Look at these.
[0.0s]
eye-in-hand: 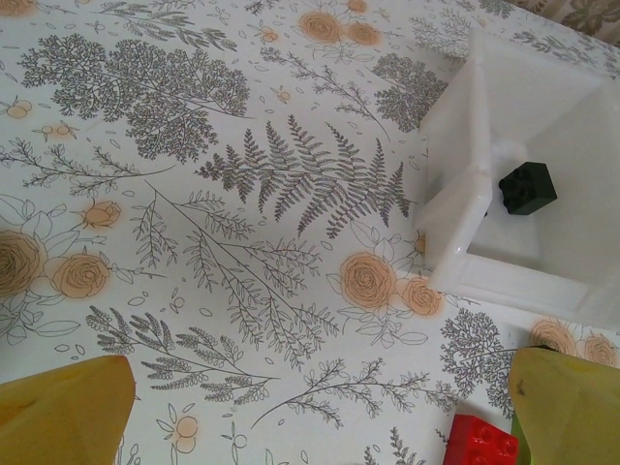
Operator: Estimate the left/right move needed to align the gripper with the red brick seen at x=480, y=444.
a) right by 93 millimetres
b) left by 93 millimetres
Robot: a) right by 93 millimetres
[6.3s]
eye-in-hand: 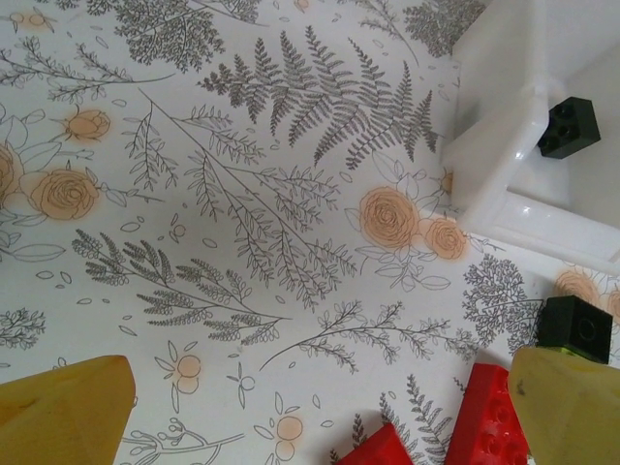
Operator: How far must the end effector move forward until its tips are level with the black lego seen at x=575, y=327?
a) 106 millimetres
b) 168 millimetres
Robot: a) 106 millimetres
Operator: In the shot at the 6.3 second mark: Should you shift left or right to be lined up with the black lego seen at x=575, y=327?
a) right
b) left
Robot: a) right
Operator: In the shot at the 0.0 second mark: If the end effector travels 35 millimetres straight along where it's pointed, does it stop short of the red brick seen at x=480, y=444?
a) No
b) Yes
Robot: b) Yes
